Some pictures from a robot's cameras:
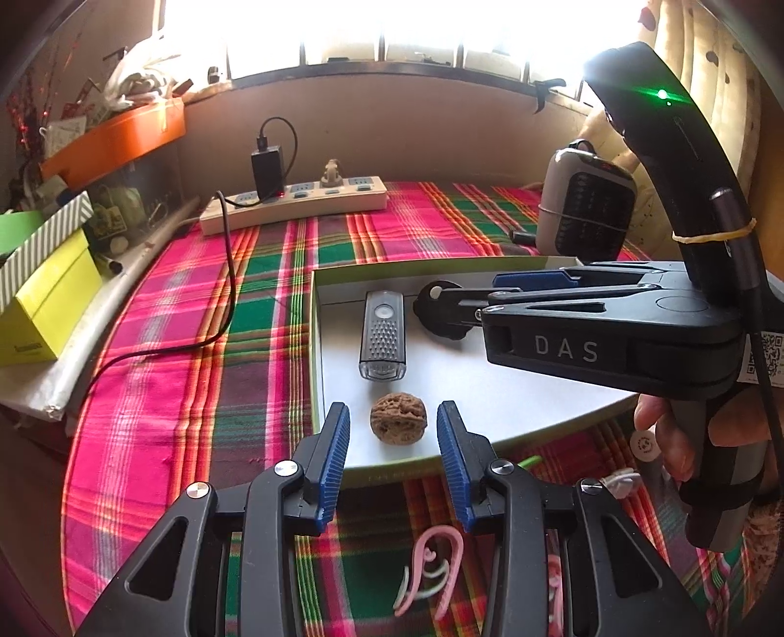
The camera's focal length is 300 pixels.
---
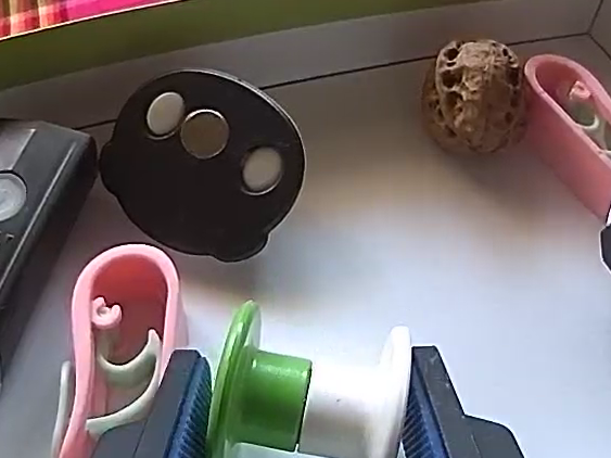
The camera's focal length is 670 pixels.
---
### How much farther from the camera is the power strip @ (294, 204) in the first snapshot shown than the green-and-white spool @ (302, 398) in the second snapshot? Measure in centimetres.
24.0 centimeters

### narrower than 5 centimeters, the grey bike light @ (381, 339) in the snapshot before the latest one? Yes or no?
yes

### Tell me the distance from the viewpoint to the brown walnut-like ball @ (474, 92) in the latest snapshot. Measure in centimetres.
15.7 centimeters

